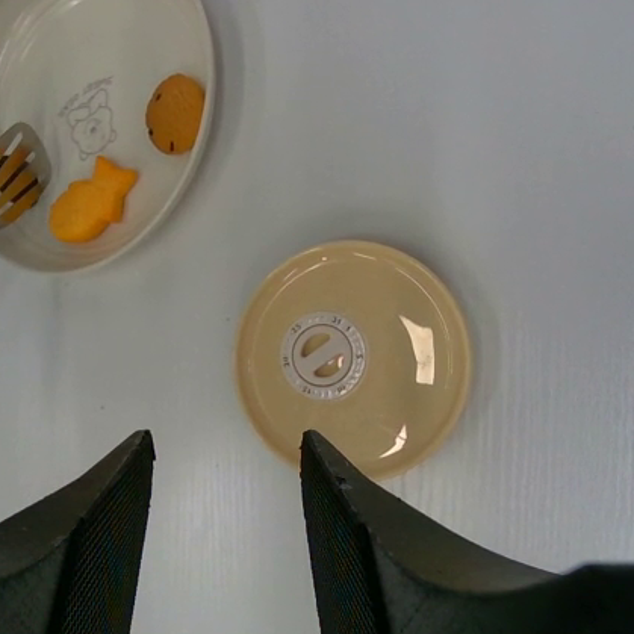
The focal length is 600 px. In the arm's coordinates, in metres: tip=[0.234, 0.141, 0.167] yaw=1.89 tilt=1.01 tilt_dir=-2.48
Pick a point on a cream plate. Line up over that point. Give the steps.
Cream plate: at (56, 37)
Spot straight below the gripper: (370, 417)
Gap right in the picture: about -0.200 m
Gap up in the picture: about 0.237 m
Picture right, in the arm's axes = (cos(yaw), sin(yaw)) = (cos(1.89), sin(1.89)) = (-0.314, 0.949)
Picture up, in the arm's axes = (-sin(yaw), cos(yaw)) = (-0.949, -0.314)
Move = gap right * picture right + gap up * picture up = -0.200 * (-0.314, 0.949) + 0.237 * (-0.949, -0.314) = (-0.162, -0.264) m
New position = tip + move = (0.234, 0.141) + (-0.162, -0.264) = (0.072, -0.123) m
Length of the move = sqrt((-0.162)^2 + (-0.264)^2) = 0.310 m
Already lined up (within 0.02 m)? 0.310 >= 0.02, so no
